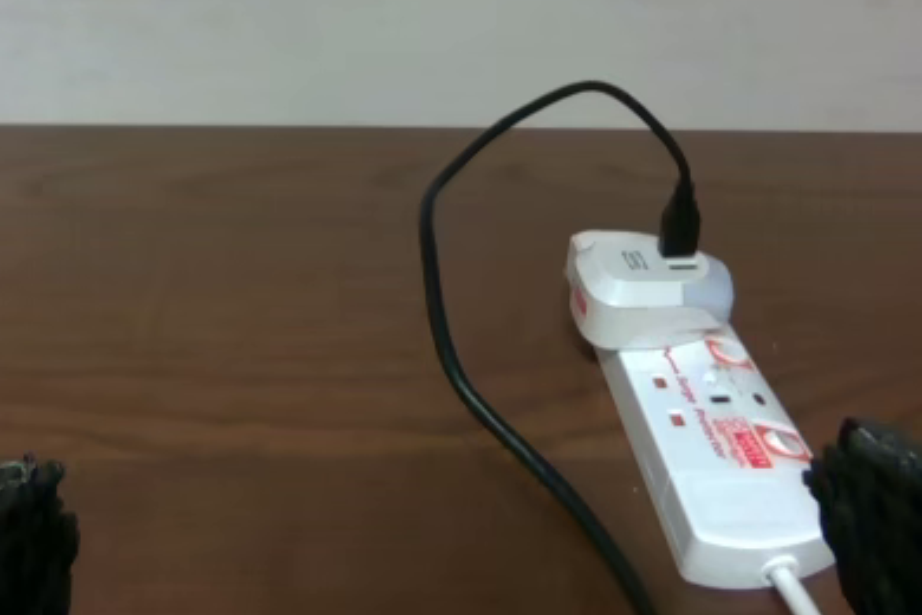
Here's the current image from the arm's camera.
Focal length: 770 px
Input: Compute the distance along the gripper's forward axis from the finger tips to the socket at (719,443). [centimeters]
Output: 16.1 centimeters
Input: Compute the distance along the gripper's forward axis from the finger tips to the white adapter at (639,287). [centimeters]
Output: 22.6 centimeters
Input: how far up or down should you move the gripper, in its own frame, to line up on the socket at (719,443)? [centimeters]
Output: down by 12.5 centimeters
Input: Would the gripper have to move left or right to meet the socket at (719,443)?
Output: right
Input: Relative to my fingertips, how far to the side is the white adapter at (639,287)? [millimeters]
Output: right by 98 millimeters
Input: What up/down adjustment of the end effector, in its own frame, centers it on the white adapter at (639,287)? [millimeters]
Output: down by 93 millimeters
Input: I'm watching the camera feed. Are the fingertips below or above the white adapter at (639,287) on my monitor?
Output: below
